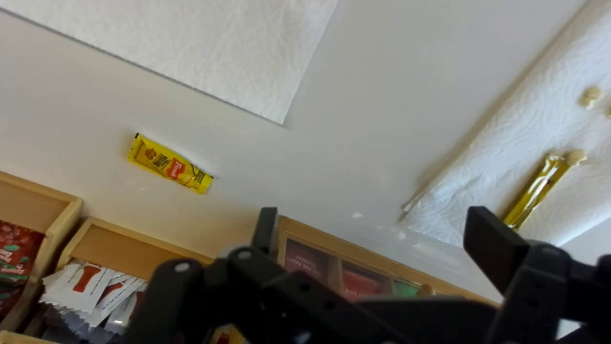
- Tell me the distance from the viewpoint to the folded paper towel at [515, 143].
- Somewhere near 0.316 meters.
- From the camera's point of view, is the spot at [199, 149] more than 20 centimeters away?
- Yep.
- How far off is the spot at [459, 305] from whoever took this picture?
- It's 0.094 meters away.
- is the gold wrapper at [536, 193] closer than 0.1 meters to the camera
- Nope.
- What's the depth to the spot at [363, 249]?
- I'd say 0.397 meters.
